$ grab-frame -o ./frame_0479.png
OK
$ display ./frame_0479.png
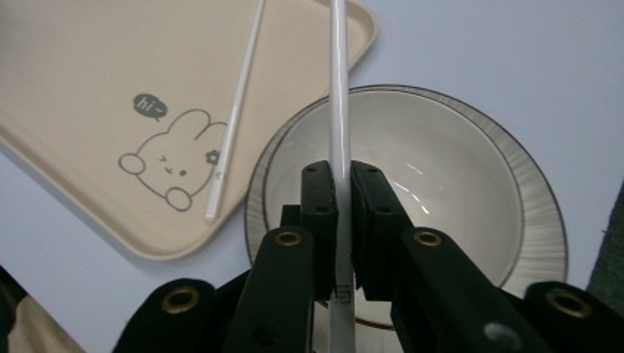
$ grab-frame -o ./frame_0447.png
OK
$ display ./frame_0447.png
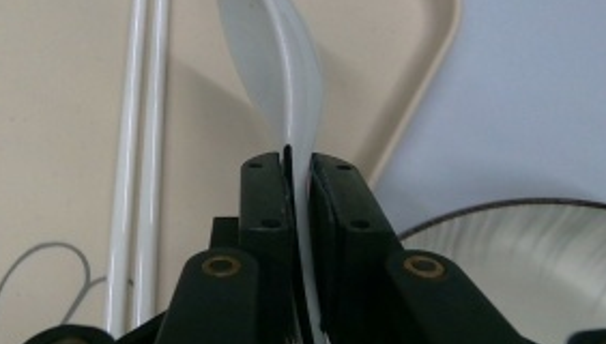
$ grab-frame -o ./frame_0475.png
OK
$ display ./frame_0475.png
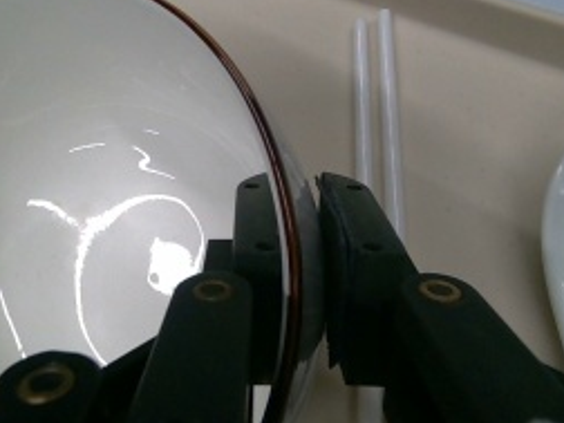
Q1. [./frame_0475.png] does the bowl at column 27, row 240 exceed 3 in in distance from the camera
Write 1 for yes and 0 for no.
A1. 1

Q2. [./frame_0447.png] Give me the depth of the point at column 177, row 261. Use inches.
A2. approx. 5.9 in

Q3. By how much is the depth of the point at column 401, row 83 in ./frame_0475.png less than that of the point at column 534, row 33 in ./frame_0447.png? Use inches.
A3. 1.8 in

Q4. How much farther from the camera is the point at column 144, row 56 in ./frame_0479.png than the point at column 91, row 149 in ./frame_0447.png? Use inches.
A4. 4.6 in

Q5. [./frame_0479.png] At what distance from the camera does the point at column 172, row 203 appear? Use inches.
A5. approx. 8.5 in

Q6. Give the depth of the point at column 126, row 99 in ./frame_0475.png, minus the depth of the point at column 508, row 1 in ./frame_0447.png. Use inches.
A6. -2.1 in

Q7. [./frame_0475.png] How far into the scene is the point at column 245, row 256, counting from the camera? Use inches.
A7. approx. 3.1 in

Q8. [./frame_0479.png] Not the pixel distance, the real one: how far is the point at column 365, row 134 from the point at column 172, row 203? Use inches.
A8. approx. 5.4 in

